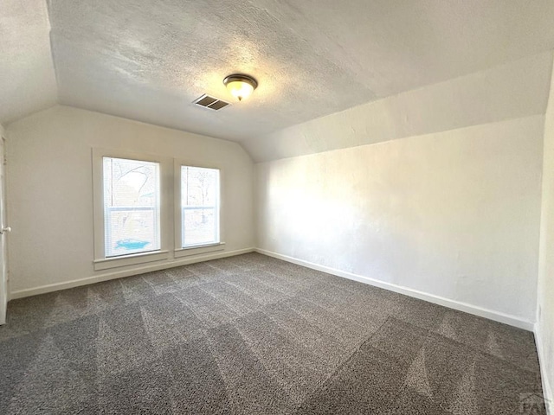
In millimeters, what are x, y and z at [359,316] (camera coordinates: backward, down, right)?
(-2523, 1218, 920)

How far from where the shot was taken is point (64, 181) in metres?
3.17

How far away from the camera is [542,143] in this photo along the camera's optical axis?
2217mm

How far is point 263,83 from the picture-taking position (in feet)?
8.20

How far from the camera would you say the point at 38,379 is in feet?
5.24

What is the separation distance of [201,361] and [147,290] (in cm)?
184

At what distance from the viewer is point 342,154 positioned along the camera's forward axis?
3.85 m

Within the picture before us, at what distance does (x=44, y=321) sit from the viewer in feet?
7.70

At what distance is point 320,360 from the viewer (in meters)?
1.82

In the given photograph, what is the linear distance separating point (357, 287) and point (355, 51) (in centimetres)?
296

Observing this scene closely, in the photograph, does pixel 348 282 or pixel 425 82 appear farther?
pixel 348 282

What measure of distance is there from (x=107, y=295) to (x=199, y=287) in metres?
1.14

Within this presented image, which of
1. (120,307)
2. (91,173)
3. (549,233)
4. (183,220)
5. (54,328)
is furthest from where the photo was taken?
(183,220)

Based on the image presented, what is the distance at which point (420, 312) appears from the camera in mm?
2635

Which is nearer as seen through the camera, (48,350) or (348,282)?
(48,350)

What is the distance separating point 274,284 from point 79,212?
10.00 ft

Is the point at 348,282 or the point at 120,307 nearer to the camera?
the point at 120,307

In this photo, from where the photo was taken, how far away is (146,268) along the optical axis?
390 centimetres

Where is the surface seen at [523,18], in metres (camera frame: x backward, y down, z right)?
(-1.47, -1.23, 1.60)

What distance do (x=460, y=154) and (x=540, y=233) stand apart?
1075 mm

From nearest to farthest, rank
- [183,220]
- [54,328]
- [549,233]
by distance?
[549,233] < [54,328] < [183,220]

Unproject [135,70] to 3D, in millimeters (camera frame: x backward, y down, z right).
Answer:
(-2246, -1359, -1401)

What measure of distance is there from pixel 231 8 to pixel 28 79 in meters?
2.15
